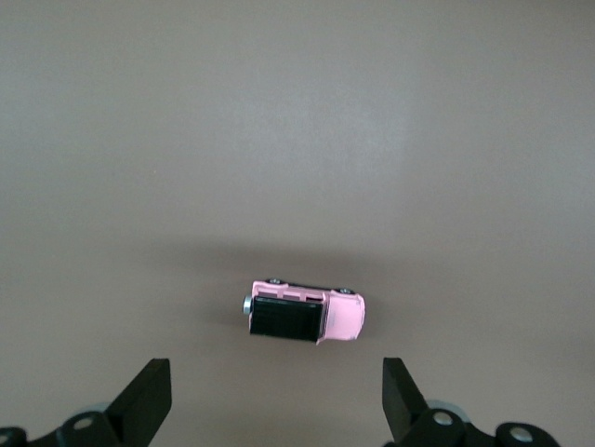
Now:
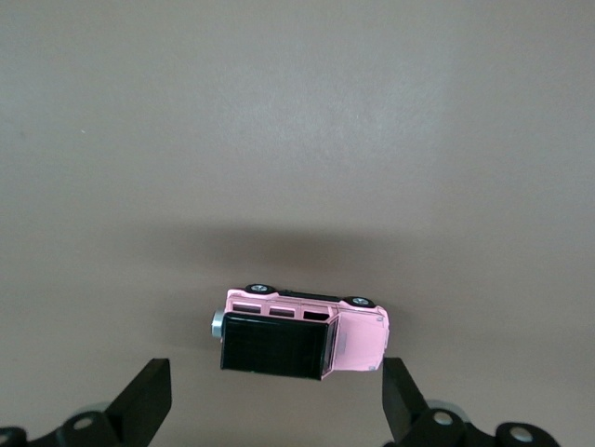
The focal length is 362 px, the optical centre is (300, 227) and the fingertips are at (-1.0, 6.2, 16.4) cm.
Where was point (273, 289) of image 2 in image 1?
[284, 282]
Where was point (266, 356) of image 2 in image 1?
[281, 325]
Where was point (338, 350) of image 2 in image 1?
[329, 324]
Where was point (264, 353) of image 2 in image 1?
[279, 323]
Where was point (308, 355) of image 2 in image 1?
[309, 326]
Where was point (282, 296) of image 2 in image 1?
[290, 286]
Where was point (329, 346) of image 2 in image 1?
[323, 321]
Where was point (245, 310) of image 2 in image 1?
[267, 295]
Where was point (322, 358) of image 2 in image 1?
[318, 329]
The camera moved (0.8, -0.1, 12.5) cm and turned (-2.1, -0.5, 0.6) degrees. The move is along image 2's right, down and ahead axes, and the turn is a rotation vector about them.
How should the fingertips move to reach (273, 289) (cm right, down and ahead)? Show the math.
Same point in image 1: (284, 282)
Lens distortion: small
Without the rotation = (284, 282) rotated by (2.1, 0.5, -0.6) degrees = (288, 269)
Shift in y = 269 − 289 = -20 px
Pixels from centre = 269 − 227 = 42 px
Depth = (focal length × move down − pixels from centre × move ahead) / shift = (362 × (-0.1) − 42 × 12.5) / (-20) = (-36.2 − 525) / (-20) = -561.2 / (-20) = 28.1 cm
Right of the camera = (x − centre x) × depth / focal length = (273 − 300) × 28.1 / 362 = -2.1 cm
Down from the camera = (y − centre y) × depth / focal length = (289 − 227) × 28.1 / 362 = 4.8 cm
From the fingertips = (right, down, depth) − fingertips = (-2.1, 4.8, 28.1) − (-1.0, 6.2, 16.4) = (-1.1, -1.4, 11.7) cm
Is that point where the fingertips would close? no
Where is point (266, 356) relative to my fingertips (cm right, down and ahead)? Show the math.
Same point in image 1: (281, 325)
Lens distortion: small
Without the rotation = (281, 325) rotated by (2.1, 0.5, -0.6) degrees = (285, 311)
Shift in y = 311 − 356 = -45 px
Pixels from centre = 311 − 227 = 84 px
Depth = (focal length × move down − pixels from centre × move ahead) / shift = (362 × (-0.1) − 84 × 12.5) / (-45) = (-36.2 − 1050) / (-45) = -1086.2 / (-45) = 24.1 cm
Right of the camera = (x − centre x) × depth / focal length = (266 − 300) × 24.1 / 362 = -2.3 cm
Down from the camera = (y − centre y) × depth / focal length = (356 − 227) × 24.1 / 362 = 8.6 cm
From the fingertips = (right, down, depth) − fingertips = (-2.3, 8.6, 24.1) − (-1.0, 6.2, 16.4) = (-1.3, 2.4, 7.7) cm
Is that point where the fingertips would close? no
